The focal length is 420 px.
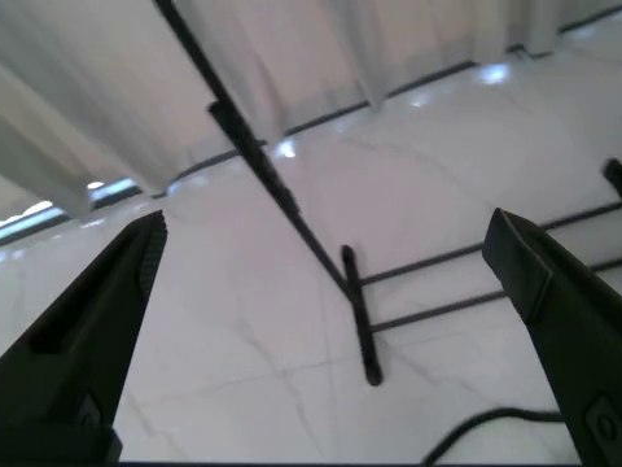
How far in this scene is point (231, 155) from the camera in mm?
1650

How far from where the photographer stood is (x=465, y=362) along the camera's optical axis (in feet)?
3.248

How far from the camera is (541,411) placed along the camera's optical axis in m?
0.890

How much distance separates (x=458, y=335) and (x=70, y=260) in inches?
59.59

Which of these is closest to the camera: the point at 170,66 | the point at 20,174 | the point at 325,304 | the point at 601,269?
the point at 601,269

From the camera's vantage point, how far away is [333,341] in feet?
3.711

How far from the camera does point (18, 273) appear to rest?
1.775 meters

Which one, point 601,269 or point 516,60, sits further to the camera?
point 516,60

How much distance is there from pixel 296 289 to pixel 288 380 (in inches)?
10.47

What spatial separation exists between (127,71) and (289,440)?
1214mm

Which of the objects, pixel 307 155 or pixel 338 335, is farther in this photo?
pixel 307 155

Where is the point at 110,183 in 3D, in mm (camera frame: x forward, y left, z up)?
(1756, 854, 213)

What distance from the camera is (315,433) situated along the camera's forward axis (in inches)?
40.26

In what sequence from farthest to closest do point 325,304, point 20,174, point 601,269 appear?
point 20,174
point 325,304
point 601,269

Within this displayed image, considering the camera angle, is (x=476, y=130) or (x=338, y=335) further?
(x=476, y=130)

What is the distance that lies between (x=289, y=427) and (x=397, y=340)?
349 millimetres

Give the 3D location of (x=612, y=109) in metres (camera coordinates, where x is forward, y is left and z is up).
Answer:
(1.209, -0.847, 0.348)

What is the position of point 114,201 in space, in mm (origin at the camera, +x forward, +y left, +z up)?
(1766, 842, 136)

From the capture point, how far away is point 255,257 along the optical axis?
4.525 feet

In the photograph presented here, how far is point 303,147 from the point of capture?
1575mm

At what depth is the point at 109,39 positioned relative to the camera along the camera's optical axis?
1245mm

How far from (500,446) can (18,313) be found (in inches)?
68.84

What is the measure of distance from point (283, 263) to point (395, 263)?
354 millimetres
